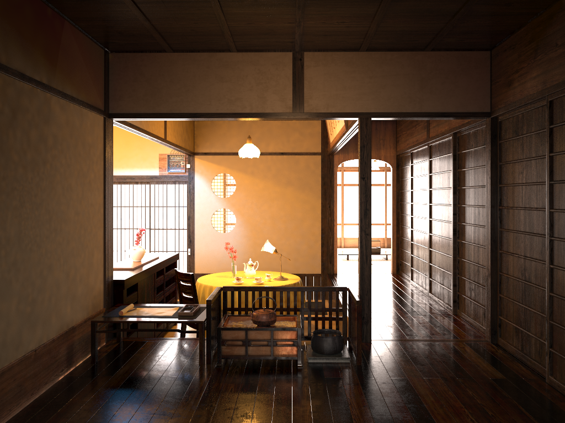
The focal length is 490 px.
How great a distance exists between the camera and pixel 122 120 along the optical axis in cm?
476

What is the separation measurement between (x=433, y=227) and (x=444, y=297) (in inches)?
36.1

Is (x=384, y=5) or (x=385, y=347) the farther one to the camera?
(x=385, y=347)

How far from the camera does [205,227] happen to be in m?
8.28

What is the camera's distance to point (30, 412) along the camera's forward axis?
2.93m

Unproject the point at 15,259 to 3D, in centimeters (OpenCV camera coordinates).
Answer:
(-160, 37, 293)

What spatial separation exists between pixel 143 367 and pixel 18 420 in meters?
1.01

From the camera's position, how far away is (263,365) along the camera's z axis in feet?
12.3

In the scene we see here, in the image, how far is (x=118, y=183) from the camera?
835 centimetres

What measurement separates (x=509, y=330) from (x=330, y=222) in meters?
4.32

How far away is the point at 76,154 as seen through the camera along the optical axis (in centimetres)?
376

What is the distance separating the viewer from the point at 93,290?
13.4 ft

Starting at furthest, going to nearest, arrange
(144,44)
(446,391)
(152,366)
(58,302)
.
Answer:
(144,44) > (152,366) > (58,302) > (446,391)

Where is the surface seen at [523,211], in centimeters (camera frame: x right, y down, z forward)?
(191, 11, 387)

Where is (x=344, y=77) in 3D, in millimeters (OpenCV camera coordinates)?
(554, -1072, 4363)

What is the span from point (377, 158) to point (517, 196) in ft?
14.2

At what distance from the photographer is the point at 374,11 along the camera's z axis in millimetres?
3458

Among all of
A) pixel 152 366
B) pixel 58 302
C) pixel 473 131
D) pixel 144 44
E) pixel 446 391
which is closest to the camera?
pixel 446 391

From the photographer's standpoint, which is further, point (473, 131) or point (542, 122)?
point (473, 131)

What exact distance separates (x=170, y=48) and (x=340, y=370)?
302 centimetres

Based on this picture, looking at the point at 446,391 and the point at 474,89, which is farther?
the point at 474,89

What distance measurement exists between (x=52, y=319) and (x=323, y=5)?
286cm

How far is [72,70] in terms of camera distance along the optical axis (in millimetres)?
3697
